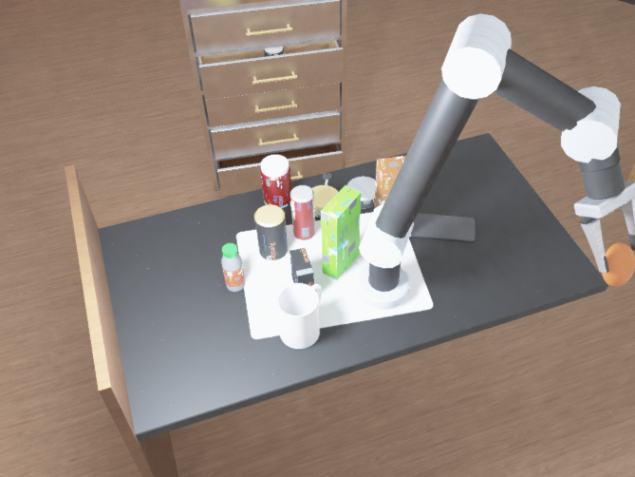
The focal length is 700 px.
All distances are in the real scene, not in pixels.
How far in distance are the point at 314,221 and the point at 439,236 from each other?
0.972 feet

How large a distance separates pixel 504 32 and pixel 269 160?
743 millimetres

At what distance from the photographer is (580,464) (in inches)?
81.22

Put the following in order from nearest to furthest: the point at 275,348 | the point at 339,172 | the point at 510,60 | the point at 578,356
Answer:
1. the point at 510,60
2. the point at 275,348
3. the point at 339,172
4. the point at 578,356

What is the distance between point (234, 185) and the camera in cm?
281.1

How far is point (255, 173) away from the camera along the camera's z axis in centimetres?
278.5

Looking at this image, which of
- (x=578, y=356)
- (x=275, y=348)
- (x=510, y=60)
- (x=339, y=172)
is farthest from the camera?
(x=578, y=356)

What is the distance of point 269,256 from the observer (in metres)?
1.575

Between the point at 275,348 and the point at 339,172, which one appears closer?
the point at 275,348

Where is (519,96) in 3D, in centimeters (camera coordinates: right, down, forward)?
(31.1, -21.9, 105.8)

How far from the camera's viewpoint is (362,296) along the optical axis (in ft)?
4.903

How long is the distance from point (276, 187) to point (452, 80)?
0.696m

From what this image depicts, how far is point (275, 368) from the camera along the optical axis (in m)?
1.405

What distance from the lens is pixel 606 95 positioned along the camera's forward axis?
113.5cm

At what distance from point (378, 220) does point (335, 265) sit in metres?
0.202

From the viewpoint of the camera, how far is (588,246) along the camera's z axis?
8.660 feet

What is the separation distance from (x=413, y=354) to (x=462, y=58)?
1.496m

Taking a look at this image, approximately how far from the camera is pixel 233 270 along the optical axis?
148.2 centimetres

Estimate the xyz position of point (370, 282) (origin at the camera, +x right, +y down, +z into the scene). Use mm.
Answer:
(114, 95, 1484)

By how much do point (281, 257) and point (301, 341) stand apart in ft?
0.805

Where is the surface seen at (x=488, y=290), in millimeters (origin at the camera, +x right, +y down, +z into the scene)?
(377, 115, 1522)
